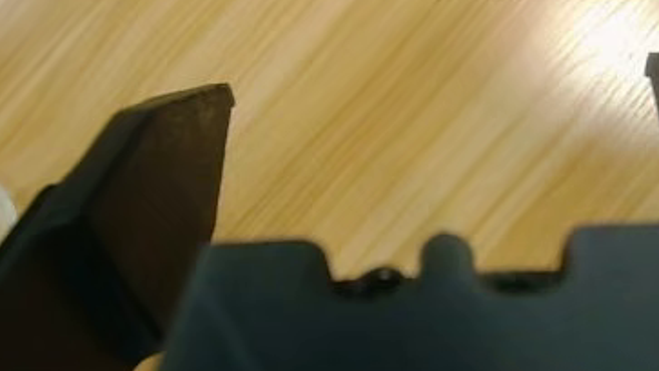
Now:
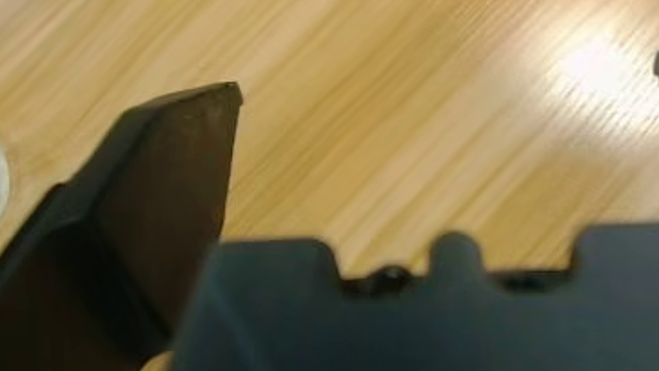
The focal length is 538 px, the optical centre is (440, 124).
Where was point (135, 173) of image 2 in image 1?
on the gripper
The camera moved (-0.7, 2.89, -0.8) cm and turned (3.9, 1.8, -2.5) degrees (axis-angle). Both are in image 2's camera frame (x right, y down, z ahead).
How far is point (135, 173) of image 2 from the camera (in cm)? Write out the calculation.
In image 1: it moves with the camera, so can't triangulate
Depth ≈ 8.5 cm
